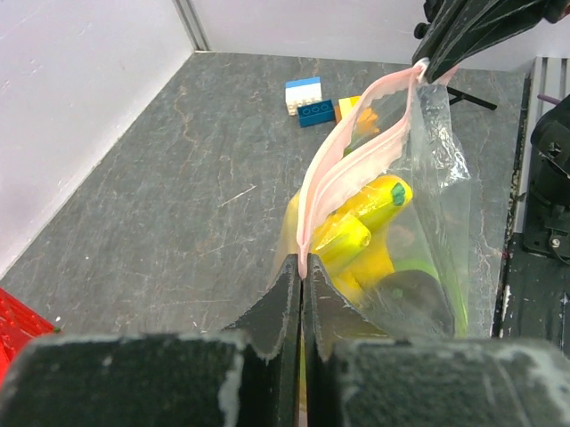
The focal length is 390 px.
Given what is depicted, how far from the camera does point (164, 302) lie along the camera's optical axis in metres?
0.537

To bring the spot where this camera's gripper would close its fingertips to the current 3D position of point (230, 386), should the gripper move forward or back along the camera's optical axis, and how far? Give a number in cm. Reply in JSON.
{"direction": "back", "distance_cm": 11.7}

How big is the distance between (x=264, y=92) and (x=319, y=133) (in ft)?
0.574

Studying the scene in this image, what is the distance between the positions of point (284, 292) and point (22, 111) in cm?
70.6

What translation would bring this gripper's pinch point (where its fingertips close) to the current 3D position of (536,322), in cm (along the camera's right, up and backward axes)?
(27.4, -10.3, -26.2)

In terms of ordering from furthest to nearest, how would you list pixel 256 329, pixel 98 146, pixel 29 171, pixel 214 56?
pixel 214 56
pixel 98 146
pixel 29 171
pixel 256 329

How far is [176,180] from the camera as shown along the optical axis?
67.4cm

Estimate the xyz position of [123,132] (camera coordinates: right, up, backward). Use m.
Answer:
(-0.322, 0.163, -0.789)

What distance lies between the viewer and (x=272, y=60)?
82.5 centimetres

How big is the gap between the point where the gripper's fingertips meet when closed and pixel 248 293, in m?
0.381

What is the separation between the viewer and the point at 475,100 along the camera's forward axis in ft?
2.018

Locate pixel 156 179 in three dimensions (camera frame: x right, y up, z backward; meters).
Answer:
(-0.223, 0.060, -0.685)

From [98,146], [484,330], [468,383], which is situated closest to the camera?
[468,383]

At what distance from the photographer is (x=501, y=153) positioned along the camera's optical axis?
554 mm

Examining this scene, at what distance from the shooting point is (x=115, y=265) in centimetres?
59.3

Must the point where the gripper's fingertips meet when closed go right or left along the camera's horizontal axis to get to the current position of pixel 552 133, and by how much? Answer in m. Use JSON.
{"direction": "right", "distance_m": 0.285}

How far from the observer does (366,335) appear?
0.073m

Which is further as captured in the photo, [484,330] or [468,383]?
[484,330]

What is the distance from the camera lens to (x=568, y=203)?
0.455 metres

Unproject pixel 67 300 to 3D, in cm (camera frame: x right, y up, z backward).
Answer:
(-31.6, -12.7, -57.6)

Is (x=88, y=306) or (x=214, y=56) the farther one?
(x=214, y=56)

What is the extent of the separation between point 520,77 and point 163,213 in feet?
2.122

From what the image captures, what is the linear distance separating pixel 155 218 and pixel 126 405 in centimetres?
63.2

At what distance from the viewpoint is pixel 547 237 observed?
0.454m

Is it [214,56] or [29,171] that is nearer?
[29,171]

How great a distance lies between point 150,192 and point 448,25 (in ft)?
1.814

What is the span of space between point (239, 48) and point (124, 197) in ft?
1.534
